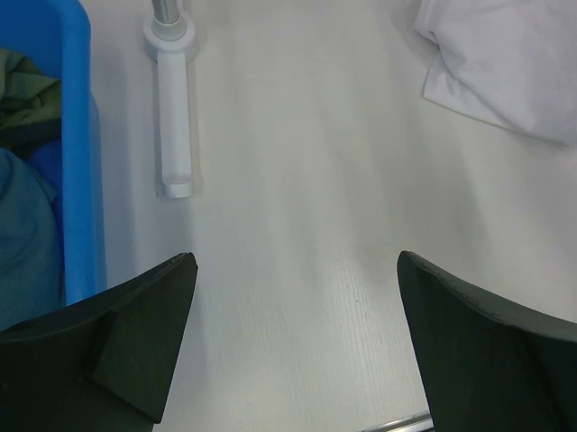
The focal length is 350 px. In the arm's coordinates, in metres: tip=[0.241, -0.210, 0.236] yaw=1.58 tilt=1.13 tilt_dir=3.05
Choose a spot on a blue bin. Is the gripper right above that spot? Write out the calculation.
Blue bin: at (49, 31)
Where the gripper would land: (254, 287)
Gap right in the image ~ -0.178 m
Gap up in the image ~ 0.197 m
Image right, in the arm's axes = (cos(yaw), sin(yaw)) = (cos(1.58), sin(1.58)) = (-0.009, 1.000)
Image up, in the arm's axes = (-sin(yaw), cos(yaw)) = (-1.000, -0.009)
Move = gap right * image right + gap up * image up = -0.178 * (-0.009, 1.000) + 0.197 * (-1.000, -0.009) = (-0.195, -0.180) m
Target = tip + move = (0.241, -0.210) + (-0.195, -0.180) = (0.046, -0.390) m
Length of the move = sqrt((-0.195)**2 + (-0.180)**2) = 0.265 m
Lined up (within 0.02 m)? 0.265 >= 0.02, so no
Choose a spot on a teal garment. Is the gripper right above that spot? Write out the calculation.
Teal garment: at (31, 269)
Where the gripper would land: (254, 287)
Gap right in the image ~ -0.194 m
Gap up in the image ~ 0.011 m
Image right, in the arm's axes = (cos(yaw), sin(yaw)) = (cos(1.58), sin(1.58)) = (-0.009, 1.000)
Image up, in the arm's axes = (-sin(yaw), cos(yaw)) = (-1.000, -0.009)
Move = gap right * image right + gap up * image up = -0.194 * (-0.009, 1.000) + 0.011 * (-1.000, -0.009) = (-0.009, -0.194) m
Target = tip + move = (0.241, -0.210) + (-0.009, -0.194) = (0.232, -0.404) m
Length of the move = sqrt((-0.009)**2 + (-0.194)**2) = 0.194 m
Lined up (within 0.02 m)? 0.194 >= 0.02, so no
